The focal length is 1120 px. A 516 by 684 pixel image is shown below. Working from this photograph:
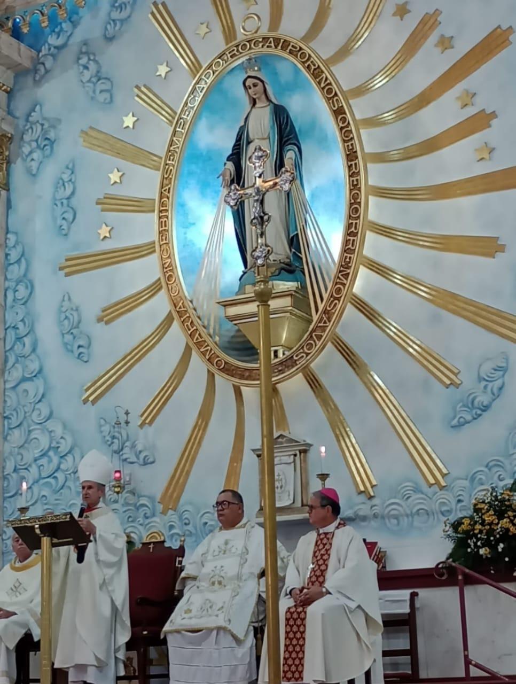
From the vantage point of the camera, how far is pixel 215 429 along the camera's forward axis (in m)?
8.77

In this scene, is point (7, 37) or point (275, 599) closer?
point (275, 599)

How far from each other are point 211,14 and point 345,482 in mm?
4138

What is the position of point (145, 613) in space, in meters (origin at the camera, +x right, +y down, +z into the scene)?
(-0.78, 1.88, 7.73)

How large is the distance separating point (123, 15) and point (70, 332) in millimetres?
2877

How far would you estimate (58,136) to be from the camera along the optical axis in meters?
10.1

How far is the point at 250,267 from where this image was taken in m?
8.80

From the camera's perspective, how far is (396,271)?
8.23m

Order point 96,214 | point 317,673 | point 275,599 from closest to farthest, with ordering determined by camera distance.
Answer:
1. point 275,599
2. point 317,673
3. point 96,214

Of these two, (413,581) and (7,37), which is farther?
(7,37)

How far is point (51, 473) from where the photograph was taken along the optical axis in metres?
9.42

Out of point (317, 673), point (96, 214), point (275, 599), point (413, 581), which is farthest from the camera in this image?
point (96, 214)

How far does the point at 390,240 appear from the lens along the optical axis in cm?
831

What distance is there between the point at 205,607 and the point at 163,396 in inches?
89.3

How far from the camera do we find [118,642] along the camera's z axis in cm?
728

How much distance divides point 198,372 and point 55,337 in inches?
59.4

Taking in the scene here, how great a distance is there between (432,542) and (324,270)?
2187 mm

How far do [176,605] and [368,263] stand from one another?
285 centimetres

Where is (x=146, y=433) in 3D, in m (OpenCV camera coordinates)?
(-0.91, 0.74, 9.05)

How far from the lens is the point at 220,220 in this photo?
9.13 meters

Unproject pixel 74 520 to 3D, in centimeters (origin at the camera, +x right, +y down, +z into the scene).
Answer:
(-97, 94, 589)

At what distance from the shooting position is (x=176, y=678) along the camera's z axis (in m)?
7.09

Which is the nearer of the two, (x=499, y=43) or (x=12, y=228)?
(x=499, y=43)
